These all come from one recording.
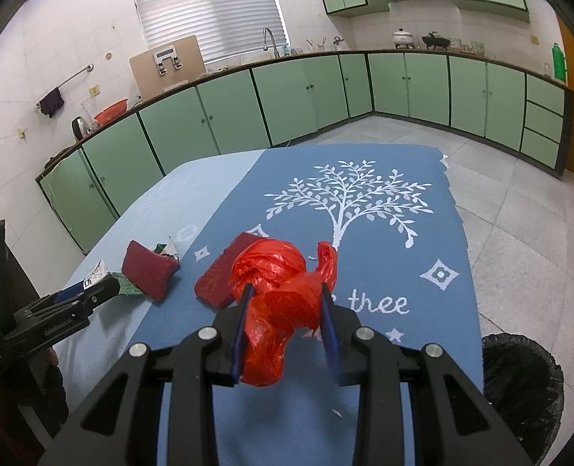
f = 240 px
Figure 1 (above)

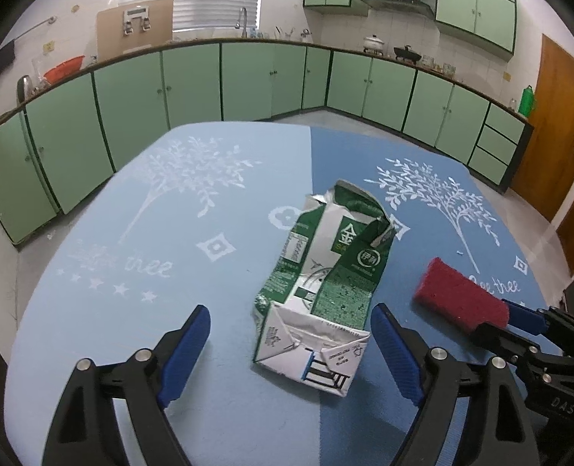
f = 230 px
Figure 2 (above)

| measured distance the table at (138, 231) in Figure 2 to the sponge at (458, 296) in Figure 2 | 0.27 m. |
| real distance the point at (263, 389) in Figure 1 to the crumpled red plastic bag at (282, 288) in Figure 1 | 0.09 m. |
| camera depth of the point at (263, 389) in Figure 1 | 0.13 m. |
